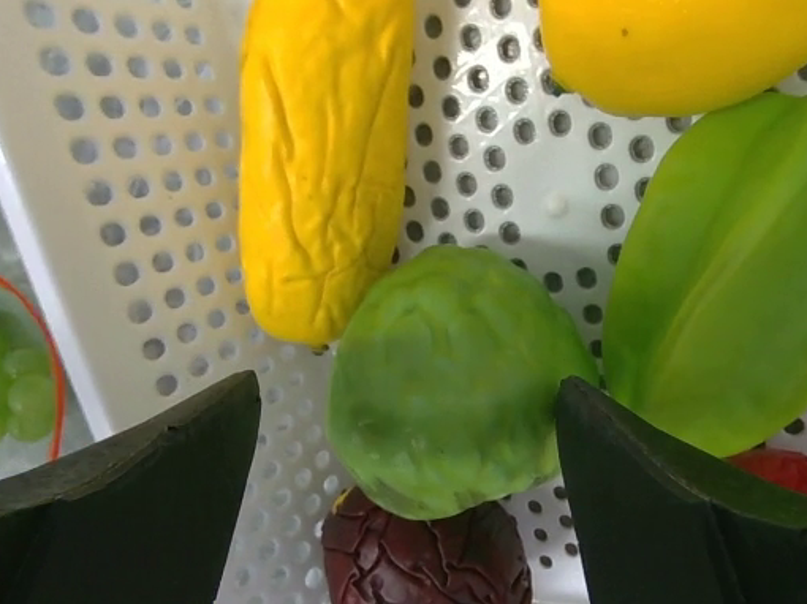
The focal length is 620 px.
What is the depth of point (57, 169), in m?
0.161
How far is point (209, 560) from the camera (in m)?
0.119
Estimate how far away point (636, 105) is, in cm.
13.7
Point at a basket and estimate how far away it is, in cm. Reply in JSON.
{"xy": [90, 46], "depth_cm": 16.9}
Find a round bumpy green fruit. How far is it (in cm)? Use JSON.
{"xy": [456, 351], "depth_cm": 14.7}
